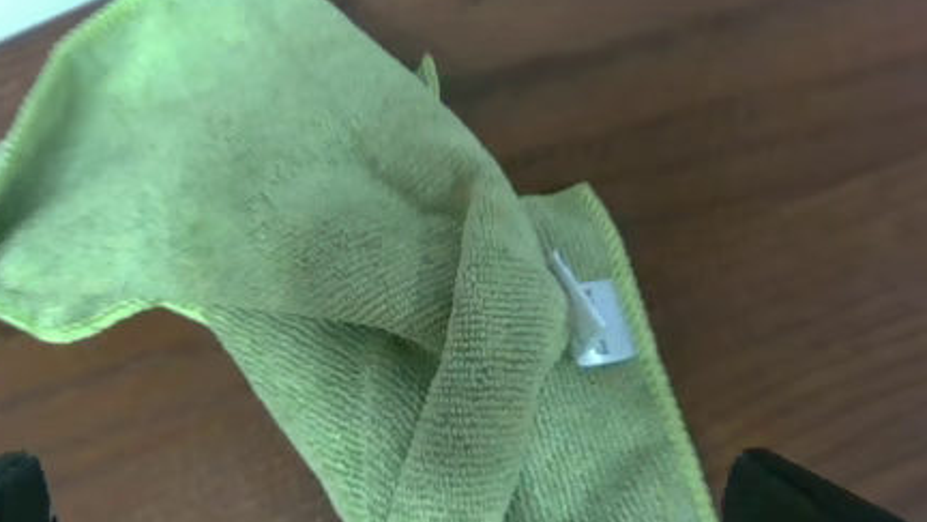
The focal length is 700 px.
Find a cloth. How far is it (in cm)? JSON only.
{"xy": [237, 179], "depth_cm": 17.7}
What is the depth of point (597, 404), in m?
0.172
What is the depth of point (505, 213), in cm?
15.9
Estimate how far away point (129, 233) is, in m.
0.183
